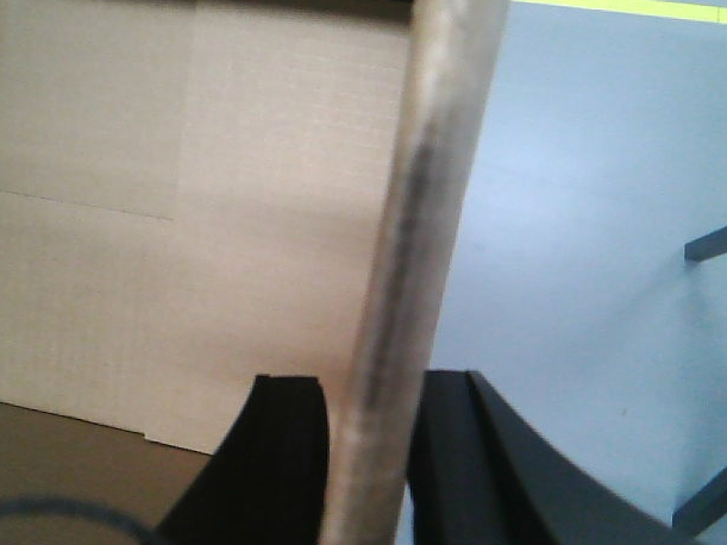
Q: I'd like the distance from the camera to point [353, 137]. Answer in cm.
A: 29.7 cm.
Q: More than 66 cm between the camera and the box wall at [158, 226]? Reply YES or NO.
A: NO.
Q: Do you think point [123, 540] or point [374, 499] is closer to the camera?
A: Point [374, 499].
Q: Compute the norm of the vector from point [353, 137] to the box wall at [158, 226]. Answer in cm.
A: 11.7 cm.
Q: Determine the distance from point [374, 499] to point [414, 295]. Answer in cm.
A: 3.0 cm.
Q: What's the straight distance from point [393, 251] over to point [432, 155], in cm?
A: 1.3 cm.
